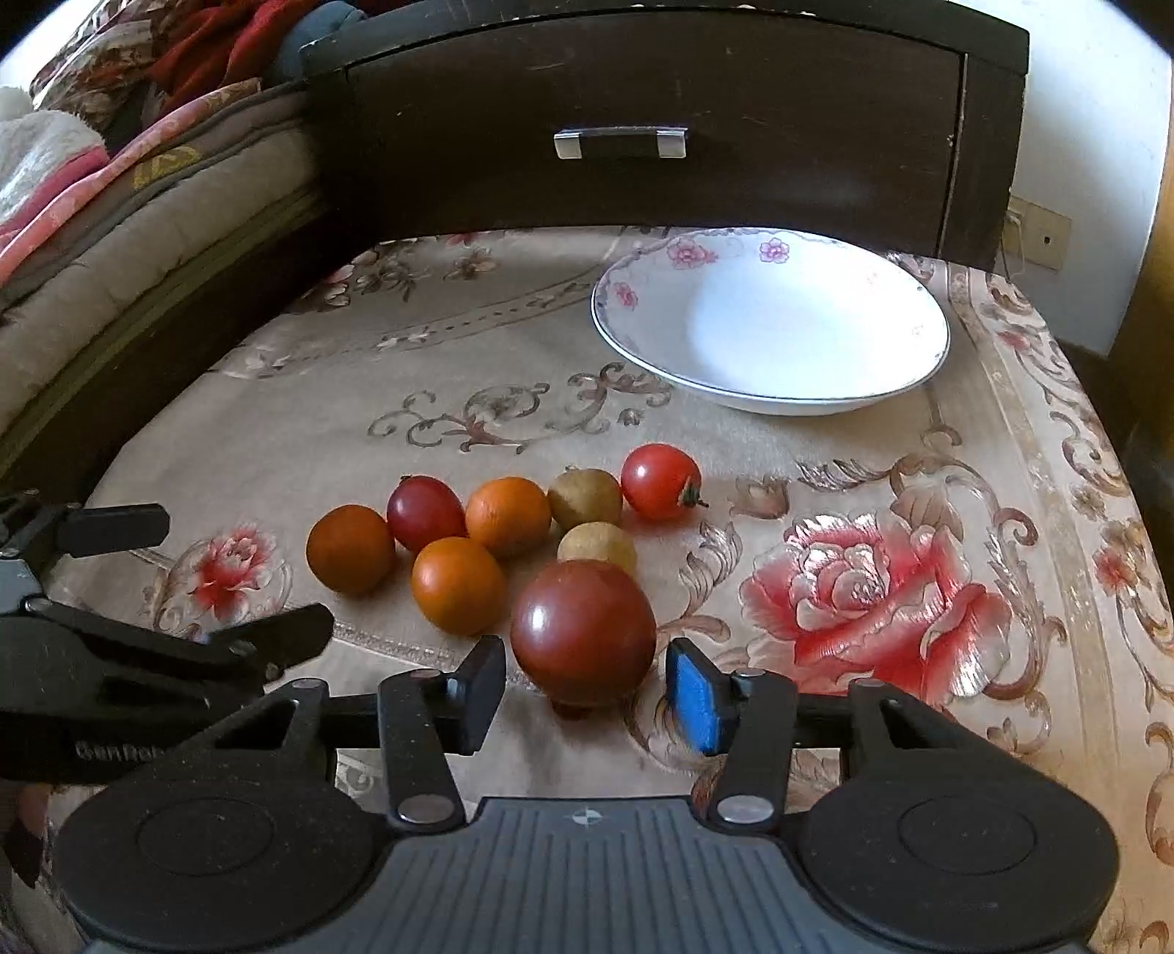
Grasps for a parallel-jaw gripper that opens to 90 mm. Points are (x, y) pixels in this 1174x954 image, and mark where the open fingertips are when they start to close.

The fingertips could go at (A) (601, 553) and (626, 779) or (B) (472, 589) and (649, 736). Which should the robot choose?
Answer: A

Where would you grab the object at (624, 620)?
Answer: [[493, 689], [687, 623]]

